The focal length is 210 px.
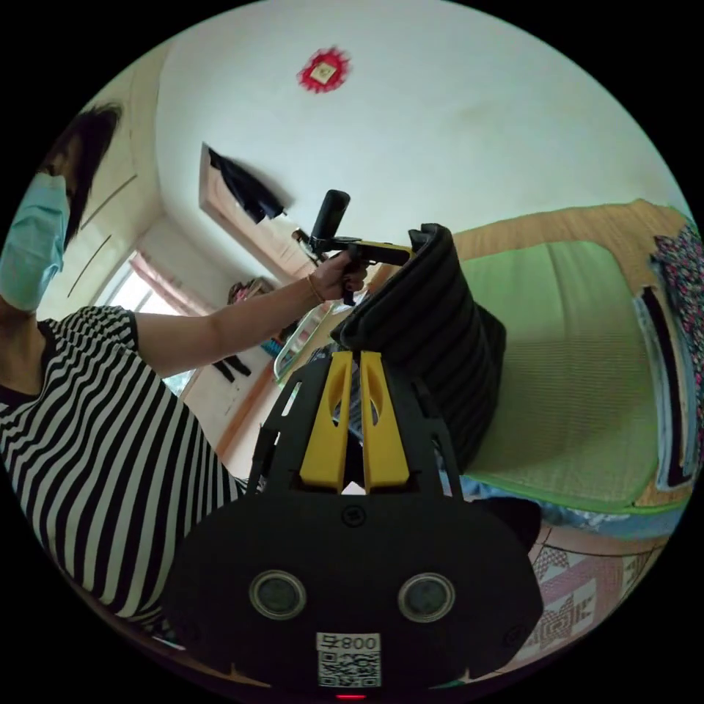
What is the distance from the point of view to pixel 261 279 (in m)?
2.229

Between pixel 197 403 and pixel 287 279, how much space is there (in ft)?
7.255

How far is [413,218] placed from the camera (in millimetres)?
855

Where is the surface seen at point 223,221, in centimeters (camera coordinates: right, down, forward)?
(-142.4, -146.0, 166.1)

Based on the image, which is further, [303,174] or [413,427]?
[303,174]

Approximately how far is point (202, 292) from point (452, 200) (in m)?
3.120

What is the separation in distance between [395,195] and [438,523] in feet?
3.645

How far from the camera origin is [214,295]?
98.12 inches

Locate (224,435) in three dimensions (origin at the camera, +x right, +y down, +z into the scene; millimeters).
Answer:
(-2030, 1215, 2671)

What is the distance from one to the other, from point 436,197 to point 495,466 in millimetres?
988

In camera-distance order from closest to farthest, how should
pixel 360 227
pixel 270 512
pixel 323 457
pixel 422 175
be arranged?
1. pixel 270 512
2. pixel 323 457
3. pixel 422 175
4. pixel 360 227

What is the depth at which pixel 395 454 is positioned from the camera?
6.7 cm

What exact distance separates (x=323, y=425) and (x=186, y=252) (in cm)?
356.4

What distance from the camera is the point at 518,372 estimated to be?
0.322 metres

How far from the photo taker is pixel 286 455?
64 mm

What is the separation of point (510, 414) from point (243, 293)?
2616 mm

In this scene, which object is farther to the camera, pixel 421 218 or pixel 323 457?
pixel 421 218

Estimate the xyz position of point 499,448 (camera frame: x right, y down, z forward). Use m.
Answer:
(0.235, 0.149, 0.270)

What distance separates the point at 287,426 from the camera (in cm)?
7.4

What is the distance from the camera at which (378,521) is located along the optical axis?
1.70 inches

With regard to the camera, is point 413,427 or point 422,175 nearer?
point 413,427

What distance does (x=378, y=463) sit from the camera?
0.064 metres

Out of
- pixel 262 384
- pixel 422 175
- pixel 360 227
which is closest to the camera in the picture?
pixel 422 175
